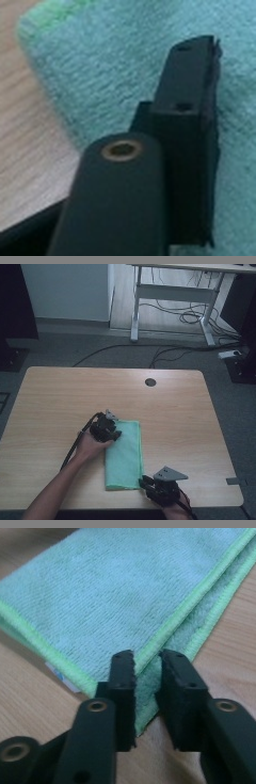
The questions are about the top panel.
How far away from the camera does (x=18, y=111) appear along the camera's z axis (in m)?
0.122

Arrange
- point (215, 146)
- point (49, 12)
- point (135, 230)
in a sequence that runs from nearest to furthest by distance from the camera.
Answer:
point (135, 230), point (215, 146), point (49, 12)

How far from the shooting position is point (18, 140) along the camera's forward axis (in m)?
0.120

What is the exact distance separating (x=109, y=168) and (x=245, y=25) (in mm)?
54

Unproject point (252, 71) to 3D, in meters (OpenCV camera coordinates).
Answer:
(0.027, -0.012, 0.102)

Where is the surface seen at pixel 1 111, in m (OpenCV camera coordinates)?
(-0.029, -0.004, 0.123)

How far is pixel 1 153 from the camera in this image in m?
0.119

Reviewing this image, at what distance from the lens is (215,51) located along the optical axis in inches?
3.77

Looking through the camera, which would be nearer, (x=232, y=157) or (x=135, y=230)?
(x=135, y=230)

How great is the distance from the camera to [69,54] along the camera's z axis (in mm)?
110

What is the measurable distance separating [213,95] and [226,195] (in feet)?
0.076

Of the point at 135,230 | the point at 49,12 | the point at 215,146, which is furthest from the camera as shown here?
the point at 49,12

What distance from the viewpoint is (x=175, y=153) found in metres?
0.077

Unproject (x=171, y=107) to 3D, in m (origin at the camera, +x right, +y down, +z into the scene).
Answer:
(0.007, -0.003, 0.077)

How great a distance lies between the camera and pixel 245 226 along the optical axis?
9.3 centimetres

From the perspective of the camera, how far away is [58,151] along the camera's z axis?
0.117 meters

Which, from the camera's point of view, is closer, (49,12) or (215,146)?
(215,146)

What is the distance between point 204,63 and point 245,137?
0.020 m

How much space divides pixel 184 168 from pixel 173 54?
0.027m

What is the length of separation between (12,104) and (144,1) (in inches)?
1.58

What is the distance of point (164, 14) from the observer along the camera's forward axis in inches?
4.30

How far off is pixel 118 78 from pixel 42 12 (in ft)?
0.078
